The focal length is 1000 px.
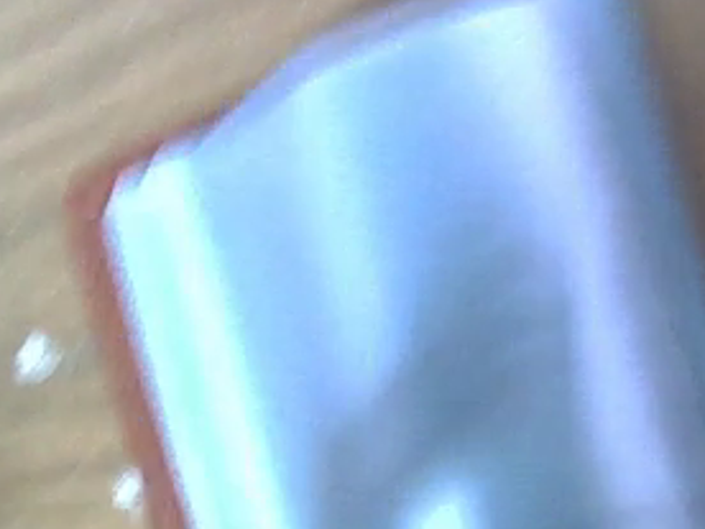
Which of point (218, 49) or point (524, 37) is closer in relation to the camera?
point (524, 37)

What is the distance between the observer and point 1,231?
16.2 centimetres

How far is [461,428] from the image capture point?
106 mm

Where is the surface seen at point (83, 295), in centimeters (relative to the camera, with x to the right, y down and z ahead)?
(-3.8, 0.5, 15.3)

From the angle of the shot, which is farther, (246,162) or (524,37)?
(246,162)

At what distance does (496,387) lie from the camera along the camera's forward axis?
0.337 ft

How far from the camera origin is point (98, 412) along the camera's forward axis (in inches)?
6.05

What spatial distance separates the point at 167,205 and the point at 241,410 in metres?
0.028

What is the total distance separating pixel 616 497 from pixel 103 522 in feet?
0.285

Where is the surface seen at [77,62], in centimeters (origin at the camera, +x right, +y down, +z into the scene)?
(-3.7, -2.8, 14.8)

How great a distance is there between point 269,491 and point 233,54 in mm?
55

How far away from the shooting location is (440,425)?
107 millimetres

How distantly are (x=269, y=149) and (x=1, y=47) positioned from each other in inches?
2.38

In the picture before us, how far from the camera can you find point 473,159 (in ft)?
0.330

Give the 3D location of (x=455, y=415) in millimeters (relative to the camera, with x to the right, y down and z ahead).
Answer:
(11, 16, 106)

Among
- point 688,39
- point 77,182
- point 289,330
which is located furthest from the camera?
point 77,182

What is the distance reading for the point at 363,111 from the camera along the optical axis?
0.353 feet

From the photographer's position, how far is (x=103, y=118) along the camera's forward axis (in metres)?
0.146

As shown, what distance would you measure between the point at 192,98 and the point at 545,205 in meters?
0.057

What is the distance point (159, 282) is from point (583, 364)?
64 mm

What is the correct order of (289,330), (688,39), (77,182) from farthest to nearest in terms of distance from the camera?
(77,182) → (289,330) → (688,39)

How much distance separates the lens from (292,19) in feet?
0.409

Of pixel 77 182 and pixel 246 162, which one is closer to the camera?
pixel 246 162
